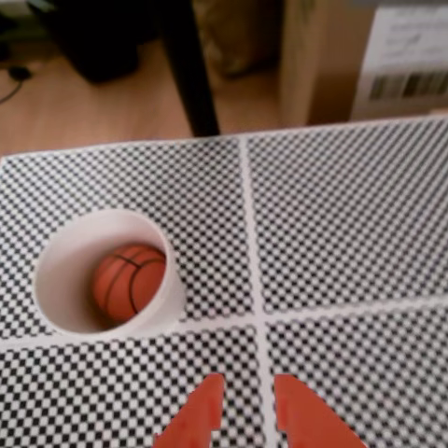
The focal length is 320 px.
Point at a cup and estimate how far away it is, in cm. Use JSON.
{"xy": [77, 270], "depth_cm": 25.0}
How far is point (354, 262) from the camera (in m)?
0.316
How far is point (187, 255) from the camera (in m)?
0.318
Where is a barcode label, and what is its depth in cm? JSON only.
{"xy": [413, 56], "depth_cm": 47.5}
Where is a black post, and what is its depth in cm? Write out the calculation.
Position in the image: (189, 65)
Edge pixels: (170, 70), (204, 63)
Span in pixels = sqrt((204 - 170)**2 + (70 - 63)**2) = 35 px
True span ~ 3.3 cm
Depth = focal length * true span / span in pixels = 320 * 3.3 / 35 = 30.2 cm
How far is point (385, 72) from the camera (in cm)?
49.8
